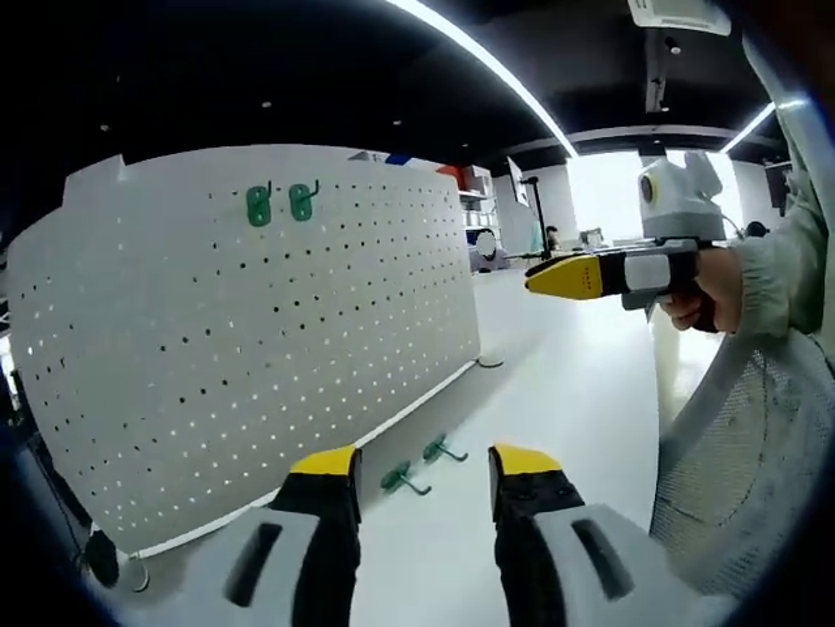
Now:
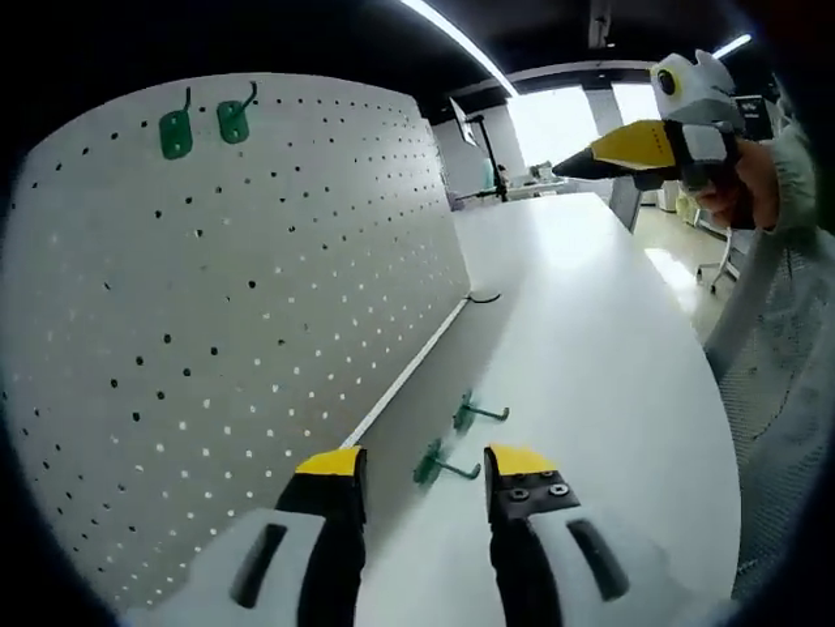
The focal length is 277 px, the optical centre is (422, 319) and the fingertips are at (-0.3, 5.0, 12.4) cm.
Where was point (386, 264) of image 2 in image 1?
[405, 326]
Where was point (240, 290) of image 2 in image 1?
[289, 330]
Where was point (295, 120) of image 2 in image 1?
[349, 203]
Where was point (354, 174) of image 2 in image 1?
[392, 250]
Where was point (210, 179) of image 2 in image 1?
[281, 246]
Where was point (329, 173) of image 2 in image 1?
[372, 248]
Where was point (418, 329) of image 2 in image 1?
[422, 380]
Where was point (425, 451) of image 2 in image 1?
[395, 467]
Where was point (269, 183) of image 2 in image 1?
[324, 255]
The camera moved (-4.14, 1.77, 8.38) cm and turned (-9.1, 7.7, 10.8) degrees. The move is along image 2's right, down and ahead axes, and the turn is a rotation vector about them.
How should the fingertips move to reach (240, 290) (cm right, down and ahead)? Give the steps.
Match in image 1: (289, 330)
Lens distortion: too large to triangulate
Depth ≈ 16.4 cm
Right of the camera ≈ -12.9 cm
Down from the camera ≈ -2.0 cm
From the fingertips = (right, down, depth) - fingertips = (-12.9, -2.0, 16.4) - (-0.3, 5.0, 12.4) = (-12.6, -7.0, 4.0) cm
Would the fingertips close on that exact spot? no
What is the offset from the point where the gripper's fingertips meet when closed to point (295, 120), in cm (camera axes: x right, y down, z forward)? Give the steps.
Match in image 1: (349, 203)
Lens distortion: too large to triangulate
Depth ≈ 18.4 cm
Right of the camera ≈ -11.6 cm
Down from the camera ≈ -18.1 cm
From the fingertips = (right, down, depth) - fingertips = (-11.6, -18.1, 18.4) - (-0.3, 5.0, 12.4) = (-11.3, -23.1, 6.0) cm
Would the fingertips close on that exact spot? no
